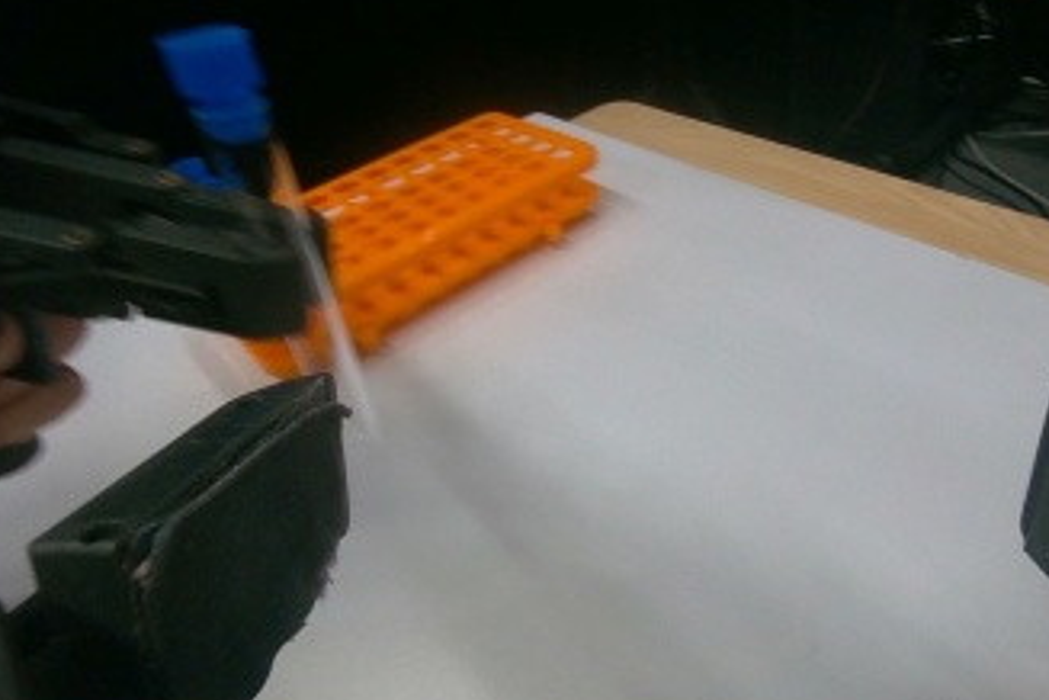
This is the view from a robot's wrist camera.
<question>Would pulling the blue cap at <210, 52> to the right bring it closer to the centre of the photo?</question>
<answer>yes</answer>
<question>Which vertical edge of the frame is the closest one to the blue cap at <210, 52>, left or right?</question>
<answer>left</answer>
